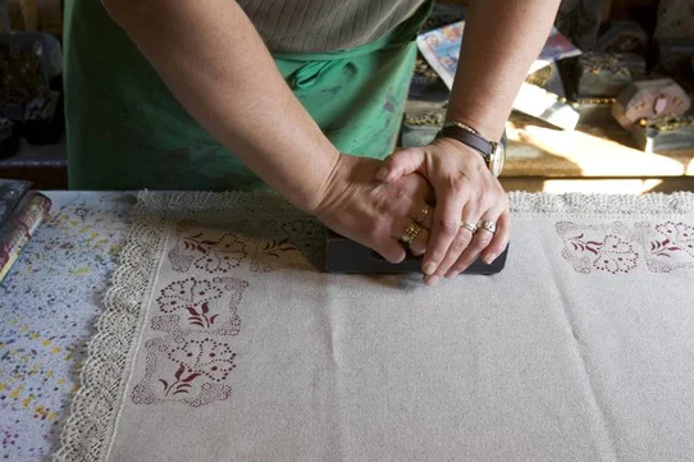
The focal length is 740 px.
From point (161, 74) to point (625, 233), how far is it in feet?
1.89

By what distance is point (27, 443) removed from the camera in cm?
65

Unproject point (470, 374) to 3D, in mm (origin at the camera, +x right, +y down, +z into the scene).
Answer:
(120, 139, 716)

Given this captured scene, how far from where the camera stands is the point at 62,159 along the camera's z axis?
6.57 ft

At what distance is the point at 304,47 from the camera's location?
3.11ft

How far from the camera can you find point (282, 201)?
0.96m

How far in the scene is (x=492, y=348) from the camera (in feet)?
2.45

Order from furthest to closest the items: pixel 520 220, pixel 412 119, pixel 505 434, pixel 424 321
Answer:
pixel 412 119, pixel 520 220, pixel 424 321, pixel 505 434

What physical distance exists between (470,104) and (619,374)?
0.37 metres

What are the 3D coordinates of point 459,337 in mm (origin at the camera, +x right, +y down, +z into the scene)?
(115, 109, 759)

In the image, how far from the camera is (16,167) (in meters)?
1.98

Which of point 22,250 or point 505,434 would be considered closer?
point 505,434

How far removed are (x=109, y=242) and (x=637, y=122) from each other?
59.4 inches

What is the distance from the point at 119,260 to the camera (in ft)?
2.80

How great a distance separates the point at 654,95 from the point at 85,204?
1.51 meters

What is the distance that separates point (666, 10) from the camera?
2008 mm

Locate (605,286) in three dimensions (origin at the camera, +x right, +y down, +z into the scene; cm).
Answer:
(29, 6, 83)

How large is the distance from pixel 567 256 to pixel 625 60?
133cm

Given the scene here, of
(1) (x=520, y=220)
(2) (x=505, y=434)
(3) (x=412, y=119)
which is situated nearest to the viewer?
(2) (x=505, y=434)

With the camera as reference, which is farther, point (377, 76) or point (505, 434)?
point (377, 76)

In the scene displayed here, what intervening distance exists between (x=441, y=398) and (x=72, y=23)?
69cm

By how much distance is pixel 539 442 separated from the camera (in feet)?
2.14

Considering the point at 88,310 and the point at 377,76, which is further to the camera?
the point at 377,76
